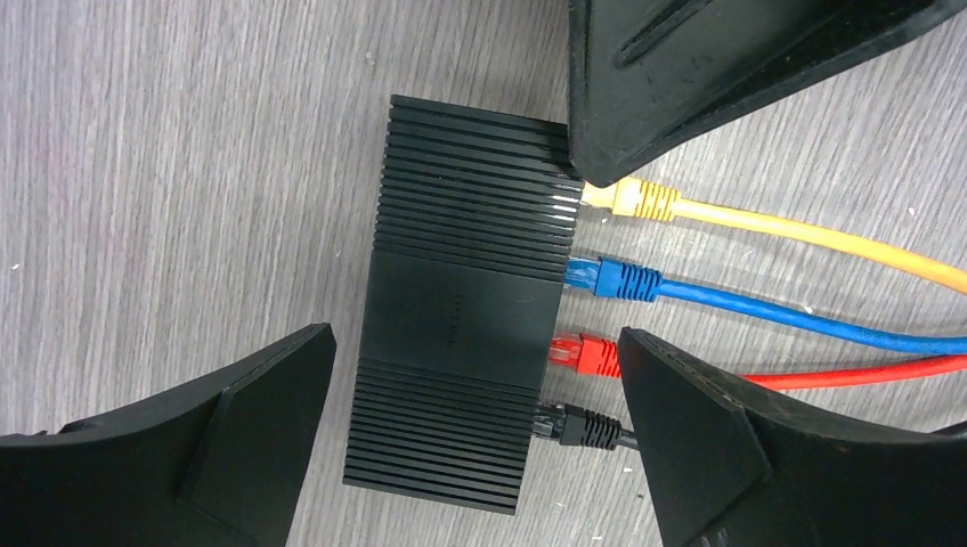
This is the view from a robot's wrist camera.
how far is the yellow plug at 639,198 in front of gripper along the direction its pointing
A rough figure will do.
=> It's 0.04 m.
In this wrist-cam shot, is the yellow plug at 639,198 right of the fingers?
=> yes
